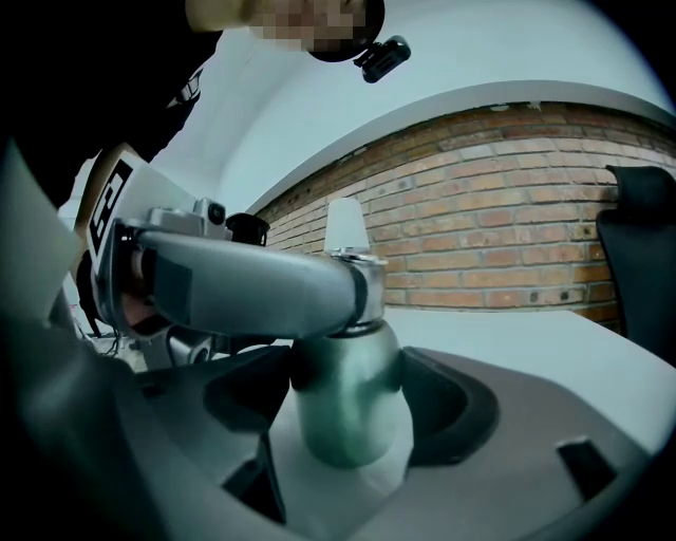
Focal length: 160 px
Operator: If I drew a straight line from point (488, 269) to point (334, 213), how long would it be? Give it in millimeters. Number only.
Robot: 512
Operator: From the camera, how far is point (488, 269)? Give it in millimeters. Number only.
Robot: 370
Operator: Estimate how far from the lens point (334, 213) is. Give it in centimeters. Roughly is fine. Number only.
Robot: 52
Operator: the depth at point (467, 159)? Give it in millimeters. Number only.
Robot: 382
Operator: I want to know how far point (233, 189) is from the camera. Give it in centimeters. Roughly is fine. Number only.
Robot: 138
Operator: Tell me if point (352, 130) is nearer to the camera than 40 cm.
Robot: No.
